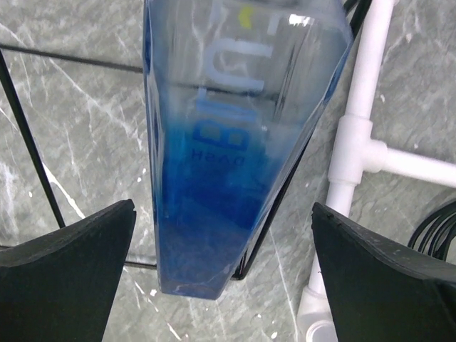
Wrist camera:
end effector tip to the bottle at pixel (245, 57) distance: 3.1 in
